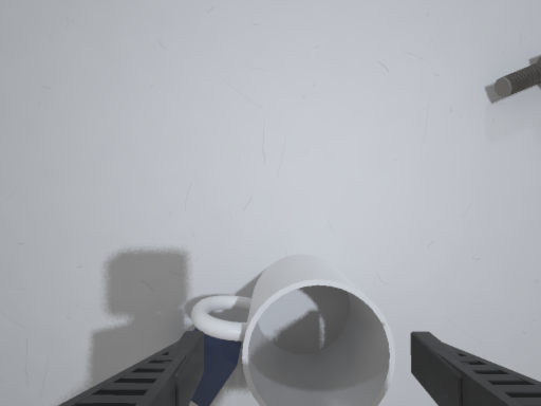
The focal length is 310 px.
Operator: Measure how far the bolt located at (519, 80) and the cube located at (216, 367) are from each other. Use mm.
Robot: 304
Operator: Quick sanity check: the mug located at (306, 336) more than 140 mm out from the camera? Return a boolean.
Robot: true
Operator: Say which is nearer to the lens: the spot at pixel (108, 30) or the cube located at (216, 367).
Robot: cube located at (216, 367)
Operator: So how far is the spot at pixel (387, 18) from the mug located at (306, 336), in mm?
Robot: 265
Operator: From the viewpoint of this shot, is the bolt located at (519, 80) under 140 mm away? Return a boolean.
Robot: false
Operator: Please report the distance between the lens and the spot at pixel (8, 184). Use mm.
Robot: 252
